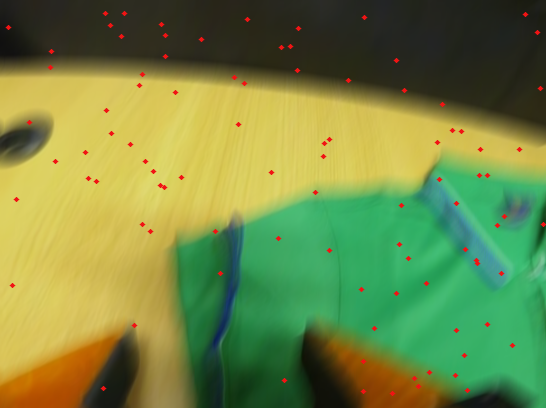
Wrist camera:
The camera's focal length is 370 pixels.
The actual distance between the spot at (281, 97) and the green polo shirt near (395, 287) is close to 8.5 in.
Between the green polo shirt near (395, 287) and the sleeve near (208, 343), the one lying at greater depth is the green polo shirt.
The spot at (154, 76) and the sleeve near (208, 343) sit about 11.2 in from each other.
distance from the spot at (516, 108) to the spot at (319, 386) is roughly 15.8 in
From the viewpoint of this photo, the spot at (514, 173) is 11.0 in away.
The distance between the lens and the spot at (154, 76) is 12.5 in.
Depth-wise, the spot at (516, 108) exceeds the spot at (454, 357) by 6.9 in.
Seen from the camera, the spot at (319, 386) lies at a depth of 4.6 in.
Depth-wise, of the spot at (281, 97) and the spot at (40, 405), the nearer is the spot at (40, 405).
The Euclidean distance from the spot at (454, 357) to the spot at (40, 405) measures 7.5 in.
